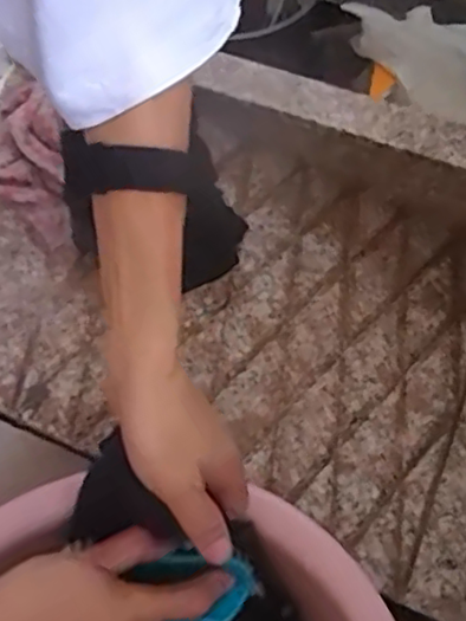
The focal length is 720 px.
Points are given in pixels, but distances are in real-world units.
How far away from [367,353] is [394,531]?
5.12 inches

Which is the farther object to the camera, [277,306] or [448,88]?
[448,88]

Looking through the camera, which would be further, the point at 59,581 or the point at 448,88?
the point at 448,88

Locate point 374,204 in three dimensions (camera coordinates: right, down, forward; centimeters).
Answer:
(12.0, -9.0, 58.9)

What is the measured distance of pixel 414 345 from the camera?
0.548 metres

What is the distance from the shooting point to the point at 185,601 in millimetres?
442

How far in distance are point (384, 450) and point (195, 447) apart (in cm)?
18.8

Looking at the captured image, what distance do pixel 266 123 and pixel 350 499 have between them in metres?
0.315

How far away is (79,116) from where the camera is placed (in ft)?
1.213

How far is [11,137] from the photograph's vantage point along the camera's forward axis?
570 millimetres

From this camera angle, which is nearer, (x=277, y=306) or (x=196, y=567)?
(x=196, y=567)

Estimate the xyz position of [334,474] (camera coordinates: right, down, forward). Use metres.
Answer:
(0.073, 0.116, 0.512)

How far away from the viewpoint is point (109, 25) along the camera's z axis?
1.099ft

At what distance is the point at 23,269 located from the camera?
55.7 centimetres

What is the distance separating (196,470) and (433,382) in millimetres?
226

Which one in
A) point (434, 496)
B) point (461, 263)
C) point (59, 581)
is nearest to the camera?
point (59, 581)

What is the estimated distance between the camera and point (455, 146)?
0.498 m

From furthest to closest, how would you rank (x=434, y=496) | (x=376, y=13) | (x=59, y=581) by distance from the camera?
1. (x=376, y=13)
2. (x=434, y=496)
3. (x=59, y=581)

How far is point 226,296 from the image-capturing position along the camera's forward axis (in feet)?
1.837

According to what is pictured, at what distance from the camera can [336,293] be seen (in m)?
0.563

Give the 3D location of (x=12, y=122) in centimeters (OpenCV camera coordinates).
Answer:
(-16.9, -14.7, 56.8)

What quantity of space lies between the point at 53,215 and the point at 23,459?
207 millimetres

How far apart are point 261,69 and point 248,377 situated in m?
0.239
